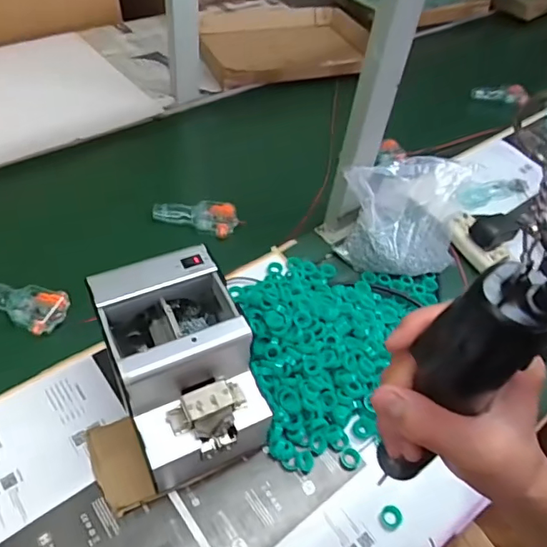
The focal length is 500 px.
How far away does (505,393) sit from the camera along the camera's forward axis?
258 millimetres

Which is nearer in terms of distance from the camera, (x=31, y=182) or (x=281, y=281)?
(x=281, y=281)

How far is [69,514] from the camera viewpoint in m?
0.482

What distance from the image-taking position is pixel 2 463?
19.81 inches

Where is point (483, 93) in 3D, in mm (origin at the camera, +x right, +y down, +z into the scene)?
(472, -403, 1113)

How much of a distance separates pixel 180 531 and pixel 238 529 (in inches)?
2.24

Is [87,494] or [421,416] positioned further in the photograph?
[87,494]

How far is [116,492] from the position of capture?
495 millimetres

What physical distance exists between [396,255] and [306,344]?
20.1 centimetres

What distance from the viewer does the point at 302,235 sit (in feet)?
2.441

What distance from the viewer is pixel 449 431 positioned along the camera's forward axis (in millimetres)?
245

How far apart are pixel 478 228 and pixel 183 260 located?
0.467 meters

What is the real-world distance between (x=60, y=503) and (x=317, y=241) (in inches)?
18.12

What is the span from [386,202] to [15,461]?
1.928ft

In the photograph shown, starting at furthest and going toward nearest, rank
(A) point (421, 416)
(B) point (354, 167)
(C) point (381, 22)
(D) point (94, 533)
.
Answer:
1. (B) point (354, 167)
2. (C) point (381, 22)
3. (D) point (94, 533)
4. (A) point (421, 416)

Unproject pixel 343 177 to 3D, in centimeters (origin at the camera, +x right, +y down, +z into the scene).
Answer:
(9.5, -13.1, 67.4)

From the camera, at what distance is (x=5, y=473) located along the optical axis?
0.498m

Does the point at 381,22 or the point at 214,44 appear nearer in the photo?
the point at 381,22

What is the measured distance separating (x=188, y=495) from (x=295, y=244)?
372 mm

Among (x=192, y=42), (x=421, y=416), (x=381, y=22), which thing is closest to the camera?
(x=421, y=416)

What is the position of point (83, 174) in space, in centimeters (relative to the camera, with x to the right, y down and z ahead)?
(-30.5, -15.9, 79.8)

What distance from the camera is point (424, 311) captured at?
0.253 m

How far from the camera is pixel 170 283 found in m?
0.491
